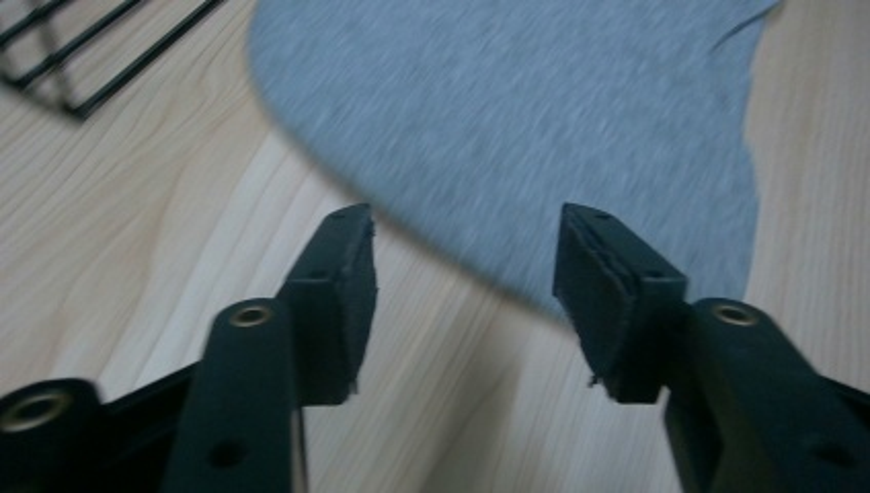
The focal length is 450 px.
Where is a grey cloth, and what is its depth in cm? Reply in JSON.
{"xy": [487, 109], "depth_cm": 17.5}
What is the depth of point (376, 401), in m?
0.12
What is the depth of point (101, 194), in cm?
15.7
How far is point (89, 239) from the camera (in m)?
0.15
